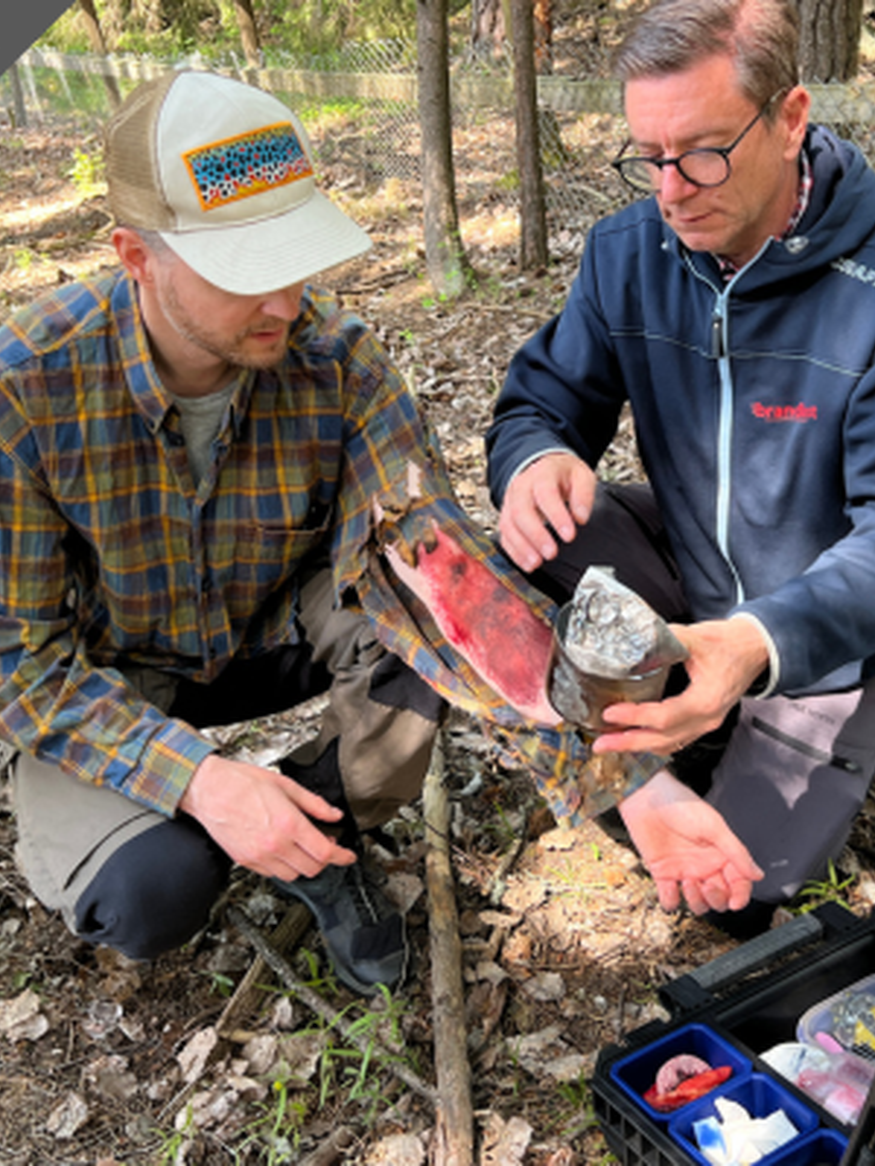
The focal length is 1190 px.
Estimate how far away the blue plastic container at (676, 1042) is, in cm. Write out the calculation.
Edges: (628, 1097), (732, 1044)
Actual size ≈ 22.0 cm
Size in pixels = √((732 − 628)² + (1097 − 1044)²) = 117 px
Distance = focal length × actual size ÷ size in pixels = 1190 × 22.0 ÷ 117 = 223.8 cm
